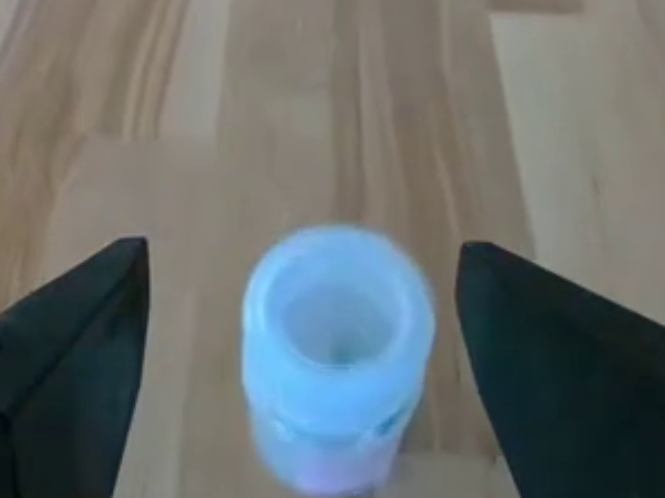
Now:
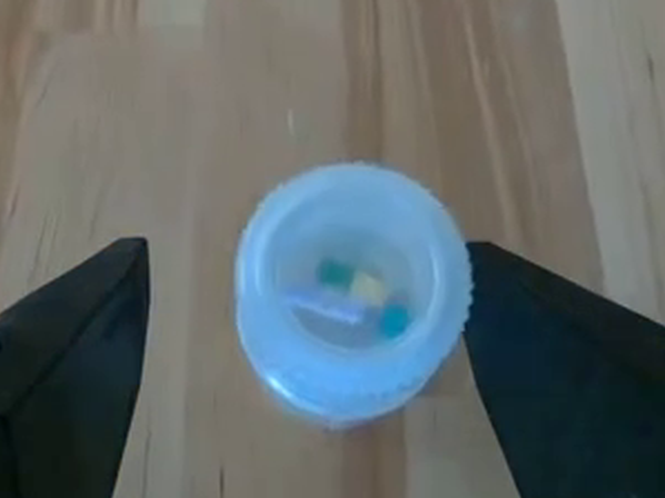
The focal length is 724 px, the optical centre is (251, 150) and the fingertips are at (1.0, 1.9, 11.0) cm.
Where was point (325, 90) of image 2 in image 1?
[316, 190]
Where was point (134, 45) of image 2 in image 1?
[155, 148]
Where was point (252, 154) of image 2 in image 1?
[251, 240]
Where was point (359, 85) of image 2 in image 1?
[344, 190]
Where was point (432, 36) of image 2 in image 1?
[407, 151]
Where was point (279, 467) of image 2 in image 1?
out of view
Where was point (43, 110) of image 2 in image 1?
[74, 196]
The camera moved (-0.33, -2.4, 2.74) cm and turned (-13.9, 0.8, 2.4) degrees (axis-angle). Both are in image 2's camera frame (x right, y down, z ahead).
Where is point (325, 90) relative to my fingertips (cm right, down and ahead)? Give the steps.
Same point in image 1: (316, 190)
Lens distortion: small
With the camera's turn undone = (316, 190) rotated by (13.9, -0.8, -2.4) degrees = (305, 10)
Disparity in y = 10 - 90 = -80 px
Pixels from centre = 10 - 150 = -140 px
Depth = (focal length · move down - pixels from centre · move ahead) / disparity = (724 · (-2.4) - (-140) · 2.74) / (-80) = (-1737.6 - (-383.6)) / (-80) = -1354 / (-80) = 16.9 cm
Right of the camera = (x - centre x) · depth / focal length = (325 - 251) · 16.9 / 724 = 1.7 cm
Down from the camera = (y - centre y) · depth / focal length = (90 - 150) · 16.9 / 724 = -1.4 cm
Offset = (right, down, depth) - fingertips = (1.7, -1.4, 16.9) - (1.0, 1.9, 11.0) = (0.7, -3.3, 5.9) cm
If I closed now, would that point be between the fingertips? no
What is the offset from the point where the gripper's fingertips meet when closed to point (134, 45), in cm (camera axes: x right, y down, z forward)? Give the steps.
Same point in image 1: (155, 148)
Lens distortion: small
With the camera's turn undone = (155, 148) rotated by (13.9, -0.8, -2.4) degrees = (138, -27)
Disparity in y = -27 - 45 = -72 px
Pixels from centre = -27 - 150 = -177 px
Depth = (focal length · move down - pixels from centre · move ahead) / disparity = (724 · (-2.4) - (-177) · 2.74) / (-72) = (-1737.6 - (-484.98)) / (-72) = -1252.62 / (-72) = 17.4 cm
Right of the camera = (x - centre x) · depth / focal length = (134 - 251) · 17.4 / 724 = -2.8 cm
Down from the camera = (y - centre y) · depth / focal length = (45 - 150) · 17.4 / 724 = -2.5 cm
Offset = (right, down, depth) - fingertips = (-2.8, -2.5, 17.4) - (1.0, 1.9, 11.0) = (-3.8, -4.4, 6.4) cm
If I closed now, would that point be between the fingertips? no
